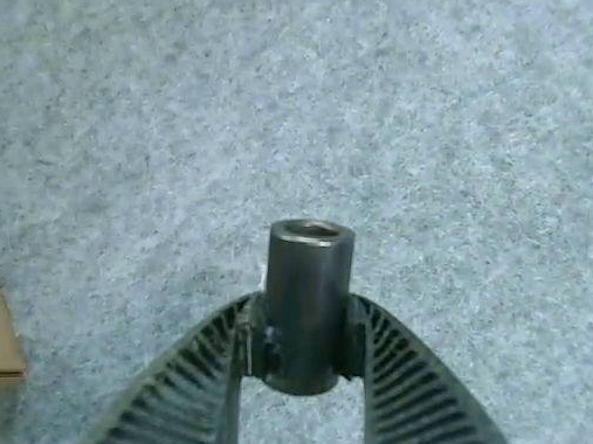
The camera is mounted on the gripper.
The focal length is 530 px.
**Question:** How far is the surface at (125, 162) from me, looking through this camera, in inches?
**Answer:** ~9.5in

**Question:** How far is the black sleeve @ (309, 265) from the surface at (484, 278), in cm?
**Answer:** ~10.6cm

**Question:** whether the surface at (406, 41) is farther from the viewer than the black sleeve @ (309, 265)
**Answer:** yes

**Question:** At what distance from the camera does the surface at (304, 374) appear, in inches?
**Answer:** ~4.8in

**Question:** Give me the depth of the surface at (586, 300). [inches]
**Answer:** ~7.4in

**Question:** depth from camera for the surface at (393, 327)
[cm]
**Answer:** ~11.3cm

